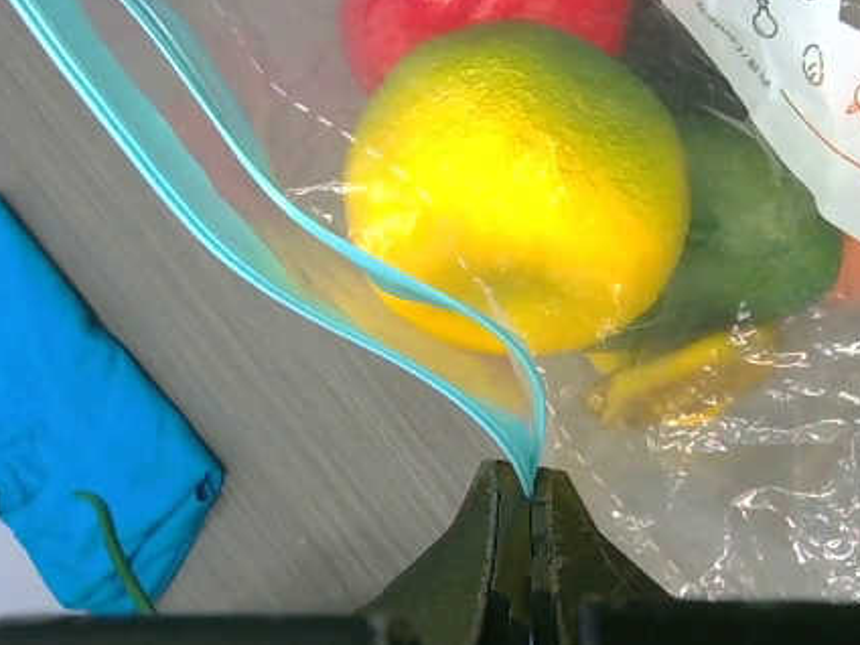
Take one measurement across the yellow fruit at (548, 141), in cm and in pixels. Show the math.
Physical size ≈ 5.9 cm
Edge pixels: (455, 297), (601, 54)
Apparent size = √((601 - 455)² + (297 - 54)²) = 283 px
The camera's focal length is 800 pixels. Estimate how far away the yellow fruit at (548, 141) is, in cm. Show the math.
Depth = focal length · physical size / apparent size = 800 · 5.9 / 283 = 16.7 cm
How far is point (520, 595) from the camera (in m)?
0.09
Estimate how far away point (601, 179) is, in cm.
15.6
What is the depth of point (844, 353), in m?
0.28
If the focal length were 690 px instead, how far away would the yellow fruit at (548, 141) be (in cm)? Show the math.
Depth = focal length · physical size / apparent size = 690 · 5.9 / 283 = 14.4 cm
